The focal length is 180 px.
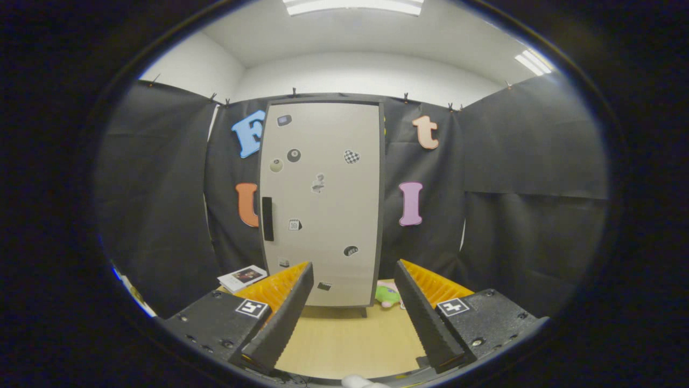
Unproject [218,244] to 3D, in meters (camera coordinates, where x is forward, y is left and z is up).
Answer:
(0.936, 0.907, -0.343)

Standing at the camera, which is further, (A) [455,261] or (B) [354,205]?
(A) [455,261]

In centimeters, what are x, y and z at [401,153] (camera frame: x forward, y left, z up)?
(102.7, -32.0, 33.9)

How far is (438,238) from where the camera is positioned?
3.463 ft

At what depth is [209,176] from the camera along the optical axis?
3.005 ft

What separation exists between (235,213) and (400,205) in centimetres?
103.6

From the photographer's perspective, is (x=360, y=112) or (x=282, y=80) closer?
(x=360, y=112)

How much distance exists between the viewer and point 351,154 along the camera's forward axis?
1.533 ft

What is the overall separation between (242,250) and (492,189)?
5.308 feet

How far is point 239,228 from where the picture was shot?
946 mm

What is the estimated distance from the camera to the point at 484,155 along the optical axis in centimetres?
85.4

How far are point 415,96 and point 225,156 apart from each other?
144.6 cm

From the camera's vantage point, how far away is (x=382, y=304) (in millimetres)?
625

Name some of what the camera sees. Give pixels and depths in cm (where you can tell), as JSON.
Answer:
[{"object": "dark vertical handle", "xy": [267, 219]}, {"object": "tall beige shoe cabinet", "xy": [321, 204]}, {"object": "small white booklet", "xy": [241, 277], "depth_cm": 65.7}]

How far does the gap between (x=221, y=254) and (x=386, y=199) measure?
1.20 meters

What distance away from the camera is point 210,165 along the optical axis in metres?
0.91

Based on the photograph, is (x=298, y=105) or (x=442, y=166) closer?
(x=298, y=105)

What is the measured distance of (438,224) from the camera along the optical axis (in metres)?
1.05
